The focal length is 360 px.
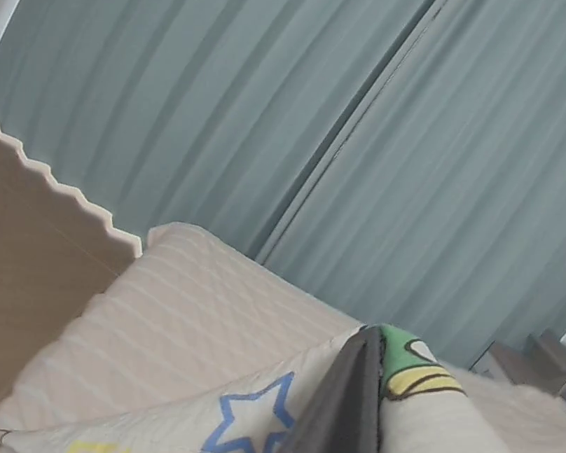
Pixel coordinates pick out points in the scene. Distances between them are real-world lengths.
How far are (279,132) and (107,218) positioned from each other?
0.92m

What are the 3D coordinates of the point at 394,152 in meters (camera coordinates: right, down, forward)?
(0.445, -0.297, 1.406)

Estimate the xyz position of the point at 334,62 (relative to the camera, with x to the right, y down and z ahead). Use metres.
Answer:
(0.182, -0.634, 1.311)

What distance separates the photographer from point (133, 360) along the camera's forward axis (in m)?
0.73

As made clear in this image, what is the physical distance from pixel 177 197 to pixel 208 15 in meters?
0.75

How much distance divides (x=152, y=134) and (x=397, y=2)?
45.14 inches

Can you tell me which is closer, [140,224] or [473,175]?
[473,175]

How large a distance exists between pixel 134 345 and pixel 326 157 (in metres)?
0.98

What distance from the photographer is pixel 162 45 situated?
4.499 ft

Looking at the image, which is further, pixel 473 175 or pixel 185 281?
pixel 473 175

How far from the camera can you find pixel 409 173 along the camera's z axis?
1.43m

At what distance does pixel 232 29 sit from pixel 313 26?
1.066 ft

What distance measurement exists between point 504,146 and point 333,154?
0.76m

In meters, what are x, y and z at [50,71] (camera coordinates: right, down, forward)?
(-1.086, -0.626, 1.470)

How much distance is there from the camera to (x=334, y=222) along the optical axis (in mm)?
1534

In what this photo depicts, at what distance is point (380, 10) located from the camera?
121.6 cm

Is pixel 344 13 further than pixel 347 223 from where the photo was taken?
No

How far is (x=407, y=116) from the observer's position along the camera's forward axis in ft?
4.43

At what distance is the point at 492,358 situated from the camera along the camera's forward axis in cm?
175.4

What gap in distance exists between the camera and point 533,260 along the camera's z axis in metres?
1.52

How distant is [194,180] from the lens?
5.054 feet
